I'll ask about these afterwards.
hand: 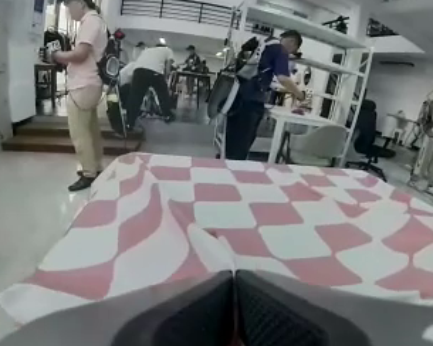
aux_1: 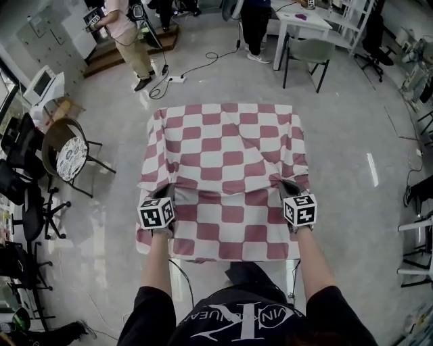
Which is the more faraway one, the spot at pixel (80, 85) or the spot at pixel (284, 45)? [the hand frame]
the spot at pixel (284, 45)
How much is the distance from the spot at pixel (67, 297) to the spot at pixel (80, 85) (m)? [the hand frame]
1.72 metres
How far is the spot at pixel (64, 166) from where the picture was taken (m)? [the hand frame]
2.17 metres
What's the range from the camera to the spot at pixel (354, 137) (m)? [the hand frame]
2.94 metres
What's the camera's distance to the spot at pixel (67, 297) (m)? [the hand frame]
0.17 metres
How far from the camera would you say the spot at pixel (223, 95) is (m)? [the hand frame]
1.82 metres
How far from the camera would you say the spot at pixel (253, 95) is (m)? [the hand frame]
1.79 metres
